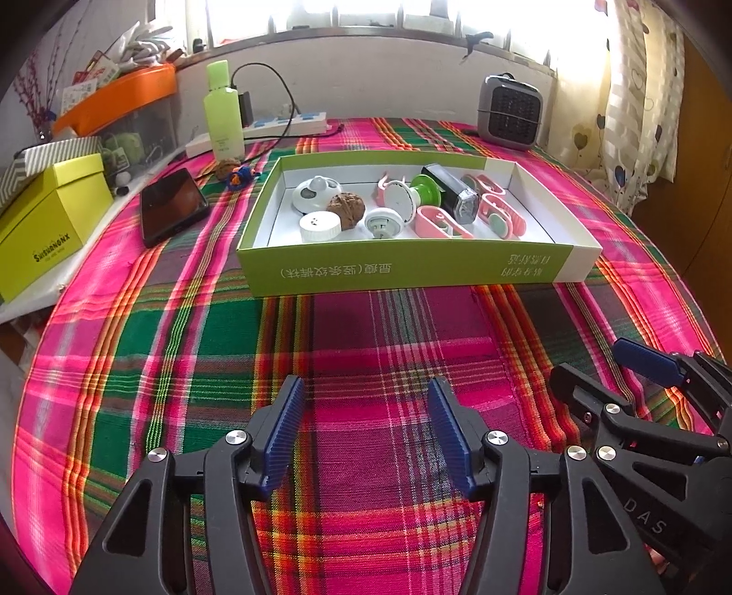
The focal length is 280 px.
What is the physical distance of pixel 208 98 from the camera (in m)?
0.24

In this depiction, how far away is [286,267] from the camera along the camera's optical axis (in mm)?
141

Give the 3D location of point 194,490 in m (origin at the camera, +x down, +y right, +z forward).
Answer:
(0.054, -0.052, 0.060)

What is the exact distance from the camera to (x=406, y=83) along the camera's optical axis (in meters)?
0.47

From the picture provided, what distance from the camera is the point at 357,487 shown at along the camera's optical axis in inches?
3.85

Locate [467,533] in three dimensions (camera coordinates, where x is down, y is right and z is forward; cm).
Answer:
(9.0, 4.1, 8.2)

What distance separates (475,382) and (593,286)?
0.485 ft

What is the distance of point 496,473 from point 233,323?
0.15 metres

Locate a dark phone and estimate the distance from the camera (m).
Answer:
[172,206], 0.227 m

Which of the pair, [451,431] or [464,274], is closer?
[451,431]

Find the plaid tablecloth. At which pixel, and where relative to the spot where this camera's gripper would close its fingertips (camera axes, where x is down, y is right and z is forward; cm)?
[192,330], offset (-2.4, -10.3, 1.5)

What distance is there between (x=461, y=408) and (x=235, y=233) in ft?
0.66

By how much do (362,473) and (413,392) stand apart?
0.04 metres

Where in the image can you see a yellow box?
(50, 219)

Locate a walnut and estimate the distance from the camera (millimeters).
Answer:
(347, 208), 182 millimeters

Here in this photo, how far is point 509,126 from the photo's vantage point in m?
0.36

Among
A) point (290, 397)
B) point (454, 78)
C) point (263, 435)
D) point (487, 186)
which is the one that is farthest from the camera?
point (454, 78)

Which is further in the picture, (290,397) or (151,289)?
(151,289)

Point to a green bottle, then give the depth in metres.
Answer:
(223,112), 0.261 metres

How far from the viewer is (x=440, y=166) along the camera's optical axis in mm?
221

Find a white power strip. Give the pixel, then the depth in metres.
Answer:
(279, 128), 0.366 metres

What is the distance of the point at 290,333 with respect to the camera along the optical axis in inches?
5.70

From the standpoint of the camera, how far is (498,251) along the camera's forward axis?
14.5cm
